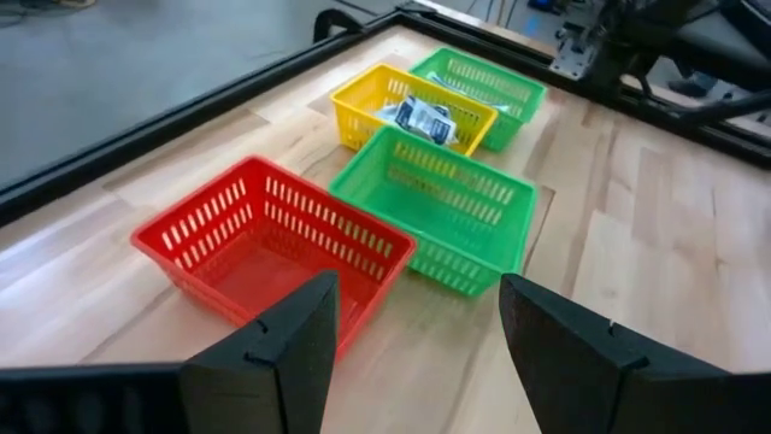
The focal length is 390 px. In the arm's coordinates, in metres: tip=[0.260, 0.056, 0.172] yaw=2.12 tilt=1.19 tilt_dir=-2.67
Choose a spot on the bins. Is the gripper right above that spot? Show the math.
Bins: pixel (375, 217)
Spot straight below the gripper: below the image
Offset right in the image ~ 0.002 m
Offset up in the image ~ 0.154 m
Image right, in the arm's axes = (cos(yaw), sin(yaw)) = (cos(2.12), sin(2.12)) = (-0.522, 0.853)
Image up, in the arm's axes = (-sin(yaw), cos(yaw)) = (-0.853, -0.522)
Move = offset right * image right + offset up * image up = 0.002 * (-0.522, 0.853) + 0.154 * (-0.853, -0.522) = (-0.132, -0.079) m
Target = tip + move = (0.260, 0.056) + (-0.132, -0.079) = (0.128, -0.023) m
Distance to move = sqrt((-0.132)**2 + (-0.079)**2) = 0.154 m
Lined up (within 0.02 m)? 0.154 >= 0.02, so no
